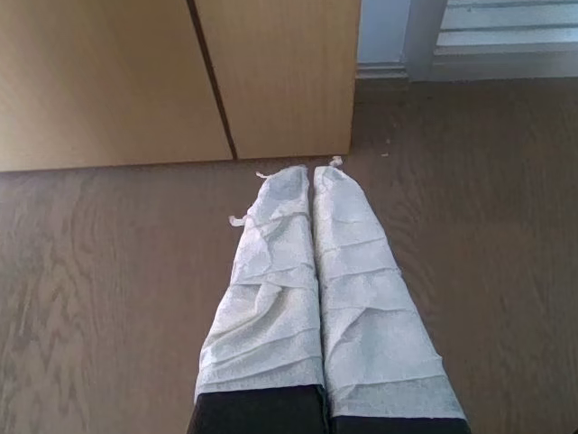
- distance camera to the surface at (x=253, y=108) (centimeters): 70
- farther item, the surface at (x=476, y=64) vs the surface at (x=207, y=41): surface at (x=476, y=64)
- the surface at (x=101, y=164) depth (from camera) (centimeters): 81
